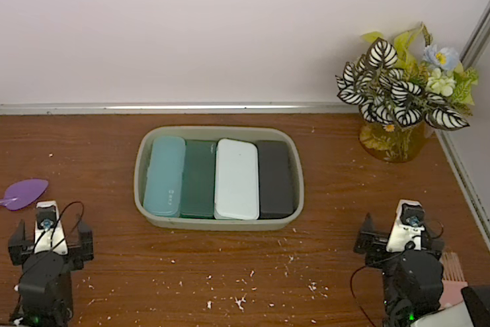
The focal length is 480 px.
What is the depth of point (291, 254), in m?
0.975
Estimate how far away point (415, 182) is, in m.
1.095
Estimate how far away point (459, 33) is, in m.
1.075
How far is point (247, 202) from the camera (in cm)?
98.9
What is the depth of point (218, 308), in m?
0.902
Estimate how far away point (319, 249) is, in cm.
97.7
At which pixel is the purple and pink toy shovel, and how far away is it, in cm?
(22, 192), 107.8 cm
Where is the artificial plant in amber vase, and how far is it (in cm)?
(402, 87), 88.8 cm
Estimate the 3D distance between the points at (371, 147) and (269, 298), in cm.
45.9
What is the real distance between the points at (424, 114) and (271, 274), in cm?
42.7
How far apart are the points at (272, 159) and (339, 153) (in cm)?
20.0
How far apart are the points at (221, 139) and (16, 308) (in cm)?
56.7
